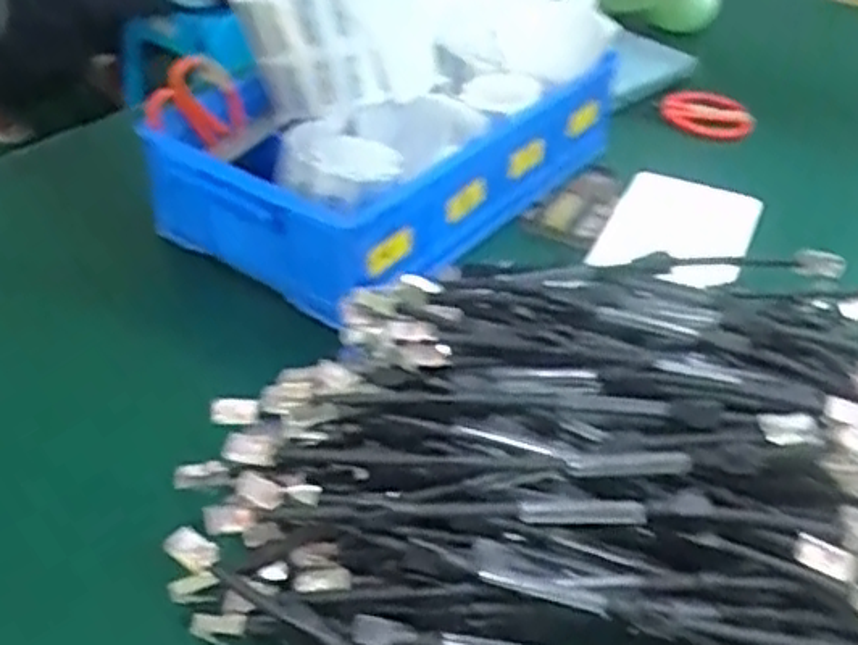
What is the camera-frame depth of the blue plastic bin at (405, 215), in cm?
69.8
